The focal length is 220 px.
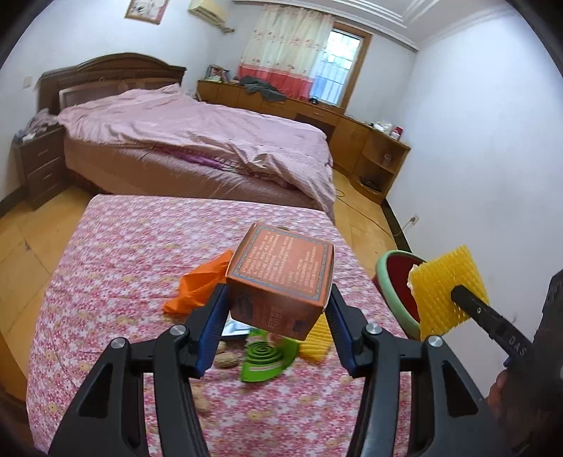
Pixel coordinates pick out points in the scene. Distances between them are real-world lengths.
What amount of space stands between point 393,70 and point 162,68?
3241 millimetres

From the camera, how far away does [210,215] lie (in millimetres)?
411

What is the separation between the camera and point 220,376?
0.620 ft

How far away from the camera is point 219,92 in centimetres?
272.4

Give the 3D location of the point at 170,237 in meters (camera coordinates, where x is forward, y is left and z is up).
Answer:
(0.333, 0.183, -0.009)

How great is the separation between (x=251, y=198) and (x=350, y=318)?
2.626 feet

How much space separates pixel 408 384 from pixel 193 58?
370.2cm

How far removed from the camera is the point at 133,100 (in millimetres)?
1348

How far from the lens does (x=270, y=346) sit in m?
0.217

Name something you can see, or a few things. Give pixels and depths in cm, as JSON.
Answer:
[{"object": "bag", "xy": [199, 285], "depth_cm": 23.6}, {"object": "bed", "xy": [197, 137], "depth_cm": 89.1}, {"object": "box", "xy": [282, 281], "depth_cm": 9.7}, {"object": "tabletop", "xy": [116, 260], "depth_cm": 25.9}, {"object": "coil pack", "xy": [267, 359], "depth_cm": 20.7}]

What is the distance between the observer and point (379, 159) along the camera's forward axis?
239.1 centimetres

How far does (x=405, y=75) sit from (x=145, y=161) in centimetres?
360.2

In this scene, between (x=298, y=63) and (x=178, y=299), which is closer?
(x=178, y=299)

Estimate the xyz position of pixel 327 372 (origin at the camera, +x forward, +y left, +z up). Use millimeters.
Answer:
(224, -61, -174)

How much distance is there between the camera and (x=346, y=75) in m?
2.670

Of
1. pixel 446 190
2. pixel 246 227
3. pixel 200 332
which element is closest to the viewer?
pixel 200 332

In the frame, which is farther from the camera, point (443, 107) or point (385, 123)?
point (385, 123)

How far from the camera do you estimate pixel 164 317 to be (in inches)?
8.82
